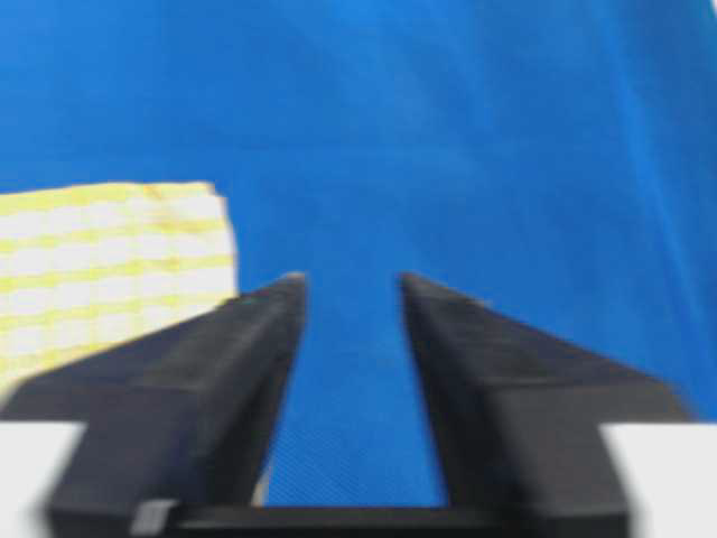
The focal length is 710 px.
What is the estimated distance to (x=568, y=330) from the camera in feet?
0.87

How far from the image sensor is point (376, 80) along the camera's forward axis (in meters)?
0.28

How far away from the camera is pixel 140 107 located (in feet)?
0.86

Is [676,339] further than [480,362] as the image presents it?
Yes

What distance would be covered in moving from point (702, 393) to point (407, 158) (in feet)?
0.47

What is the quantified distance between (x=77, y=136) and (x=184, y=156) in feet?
0.12

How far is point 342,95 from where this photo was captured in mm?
280

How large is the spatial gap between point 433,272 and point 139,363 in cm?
18.3

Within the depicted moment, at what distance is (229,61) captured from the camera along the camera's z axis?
0.28m

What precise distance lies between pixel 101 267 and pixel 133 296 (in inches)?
0.58

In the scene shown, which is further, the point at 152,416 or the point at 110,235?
the point at 110,235

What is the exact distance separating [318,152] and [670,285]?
0.15 m

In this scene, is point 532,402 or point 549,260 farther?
point 549,260

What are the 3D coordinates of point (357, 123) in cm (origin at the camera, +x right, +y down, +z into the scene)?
(0.5, -5.5, 27.7)

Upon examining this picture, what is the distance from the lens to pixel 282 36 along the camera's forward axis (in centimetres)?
28.4

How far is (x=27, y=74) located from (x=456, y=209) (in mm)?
166

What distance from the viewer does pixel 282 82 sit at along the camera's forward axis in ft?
0.91

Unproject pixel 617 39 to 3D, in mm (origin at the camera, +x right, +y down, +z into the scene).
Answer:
(121, -100, 315)

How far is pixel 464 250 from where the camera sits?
26.7 centimetres

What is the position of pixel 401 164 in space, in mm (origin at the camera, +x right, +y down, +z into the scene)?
(22, -39, 274)

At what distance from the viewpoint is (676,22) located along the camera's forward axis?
324 millimetres
